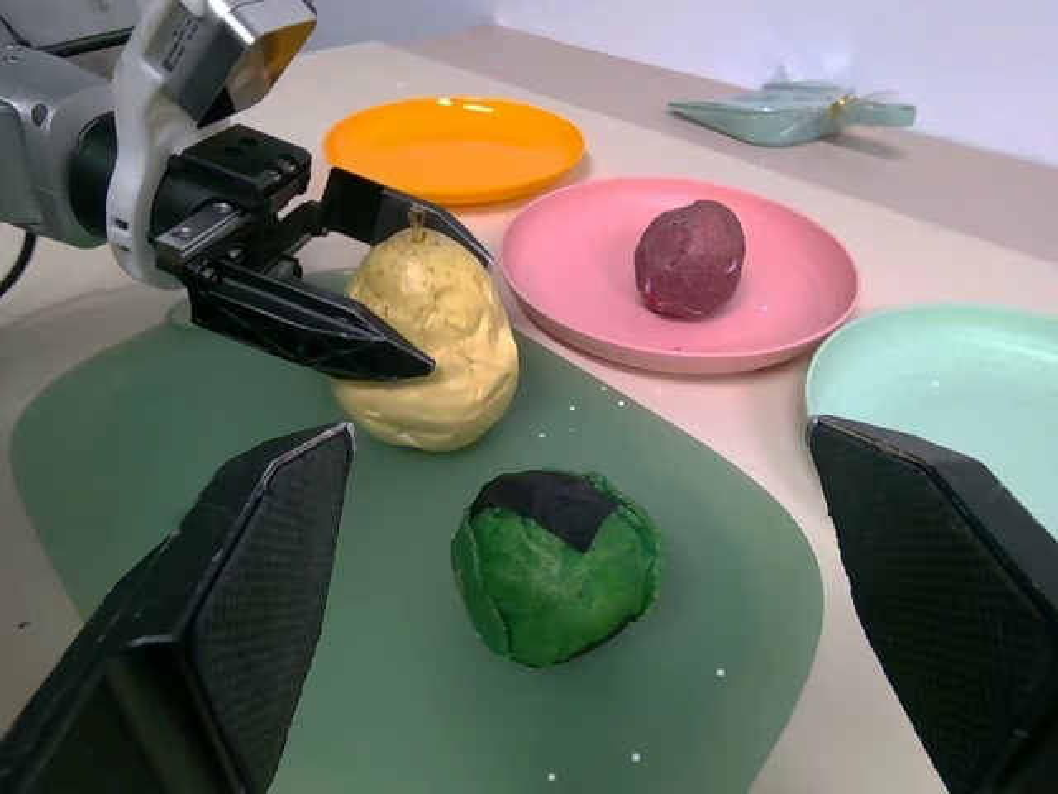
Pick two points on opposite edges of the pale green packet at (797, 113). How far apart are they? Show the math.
Physical size ≈ 19.9 cm
Opposite edges: (671, 113), (915, 113)
Apparent size = 915 - 671 = 244 px
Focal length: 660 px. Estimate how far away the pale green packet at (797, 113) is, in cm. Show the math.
Depth = focal length · physical size / apparent size = 660 · 19.9 / 244 = 53.8 cm
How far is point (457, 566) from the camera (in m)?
0.186
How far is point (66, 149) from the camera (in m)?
0.224
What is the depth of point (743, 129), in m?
0.558
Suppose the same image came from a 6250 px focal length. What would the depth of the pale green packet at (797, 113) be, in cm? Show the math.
Depth = focal length · physical size / apparent size = 6250 · 19.9 / 244 = 509.7 cm
